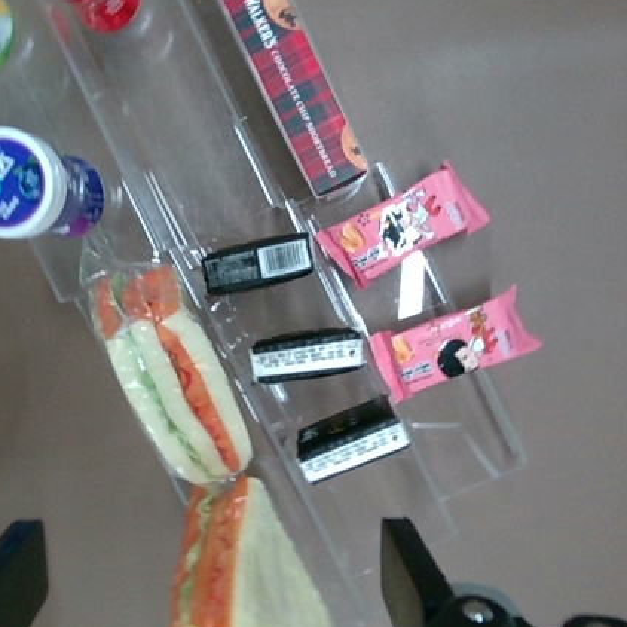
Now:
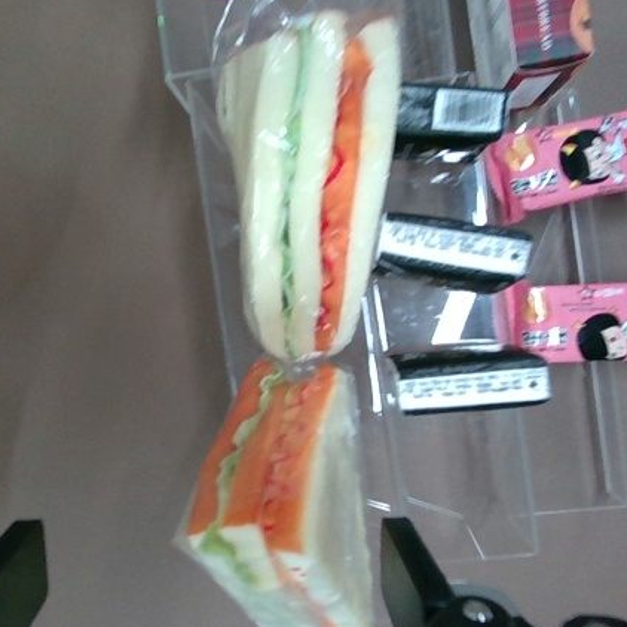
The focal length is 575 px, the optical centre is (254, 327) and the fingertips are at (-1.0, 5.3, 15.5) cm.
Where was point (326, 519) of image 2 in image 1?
[255, 612]
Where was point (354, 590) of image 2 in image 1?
out of view
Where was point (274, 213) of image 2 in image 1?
[157, 420]
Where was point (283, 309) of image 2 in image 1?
[193, 462]
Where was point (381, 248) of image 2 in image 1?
[256, 375]
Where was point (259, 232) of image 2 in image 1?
[153, 431]
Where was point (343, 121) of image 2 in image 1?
[178, 358]
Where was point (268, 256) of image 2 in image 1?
[166, 441]
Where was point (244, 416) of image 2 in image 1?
[190, 542]
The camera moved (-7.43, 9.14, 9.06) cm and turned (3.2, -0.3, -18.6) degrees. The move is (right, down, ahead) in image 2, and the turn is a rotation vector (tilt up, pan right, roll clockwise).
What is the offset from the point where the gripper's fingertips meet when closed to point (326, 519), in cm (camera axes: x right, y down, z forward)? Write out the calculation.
Match in image 1: (255, 612)
Lens distortion: small
Without the rotation = (255, 612) rotated by (-3.2, 0.3, 18.6) degrees = (159, 638)
Disparity in x = 159 - 326 = -167 px
Pixels from centre = 159 - 254 = -95 px
Depth = (focal length × move right - pixels from centre × move ahead) / disparity = (575 × (-7.43) - (-95) × 9.06) / (-167) = (-4272.25 - (-860.7)) / (-167) = -3411.55 / (-167) = 20.4 cm
Right of the camera = (x - centre x) × depth / focal length = (326 - 254) × 20.4 / 575 = 2.6 cm
Down from the camera = (y - centre y) × depth / focal length = (519 - 327) × 20.4 / 575 = 6.8 cm
From the fingertips = (right, down, depth) - fingertips = (2.6, 6.8, 20.4) - (-1.0, 5.3, 15.5) = (3.6, 1.5, 4.9) cm
Between the fingers? no
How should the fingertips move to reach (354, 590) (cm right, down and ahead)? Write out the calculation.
Match in image 1: out of view, so can't triangulate
Estimated depth ≈ 23.9 cm
Right of the camera = (x - centre x) × depth / focal length = (354 - 254) × 23.9 / 575 = 4.2 cm
Down from the camera = (y - centre y) × depth / focal length = (590 - 327) × 23.9 / 575 = 10.9 cm
From the fingertips = (right, down, depth) - fingertips = (4.2, 10.9, 23.9) - (-1.0, 5.3, 15.5) = (5.2, 5.6, 8.4) cm
Between the fingers? no
